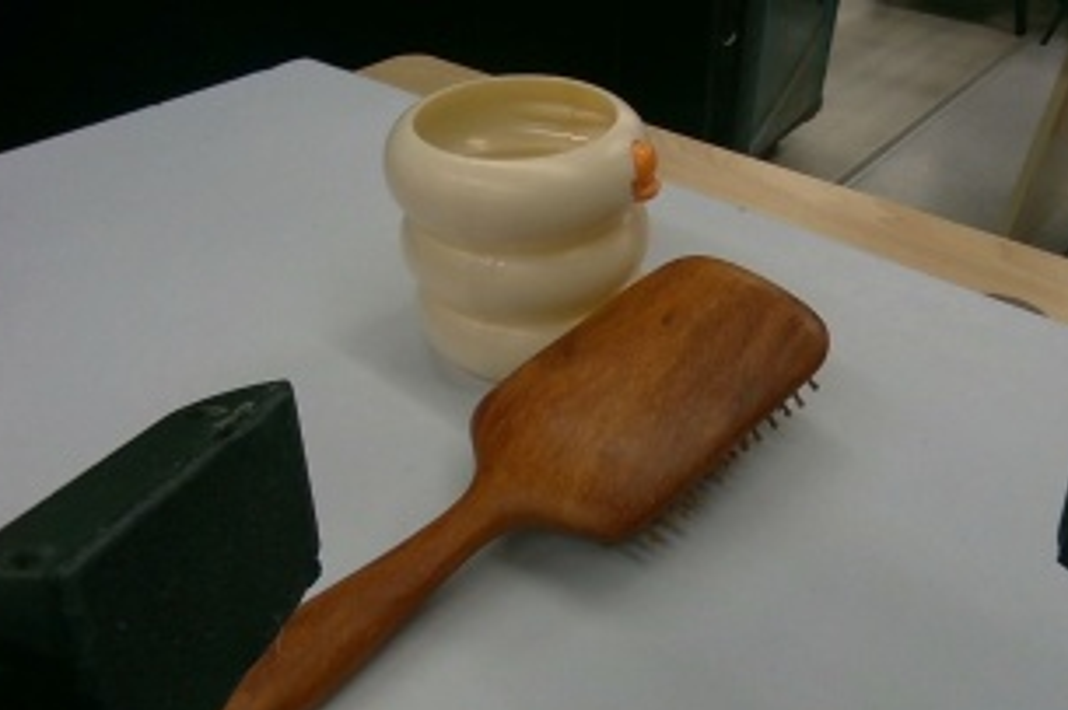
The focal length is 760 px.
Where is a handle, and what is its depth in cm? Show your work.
Location: (351, 617)
Endpoints: (327, 592), (378, 644)
Size in the image = √((378 - 327)² + (644 - 592)²) = 73 px
Real size ≈ 2.2 cm
Distance = focal length × real size / size in the image = 760 × 2.2 / 73 = 22.9 cm
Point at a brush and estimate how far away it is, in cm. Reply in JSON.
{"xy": [632, 407], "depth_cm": 25.6}
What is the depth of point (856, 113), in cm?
232.1
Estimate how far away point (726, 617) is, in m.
0.25
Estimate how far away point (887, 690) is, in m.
0.23
